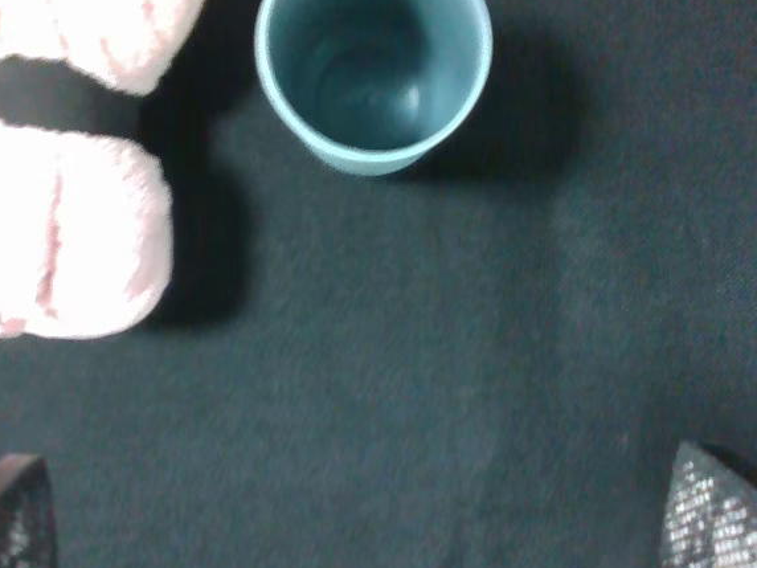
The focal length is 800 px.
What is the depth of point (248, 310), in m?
0.368
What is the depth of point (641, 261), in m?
0.364
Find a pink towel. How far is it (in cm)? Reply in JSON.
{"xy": [36, 183], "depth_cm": 29.3}
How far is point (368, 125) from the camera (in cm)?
35.9
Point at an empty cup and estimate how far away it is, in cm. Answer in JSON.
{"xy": [372, 69], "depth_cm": 35.7}
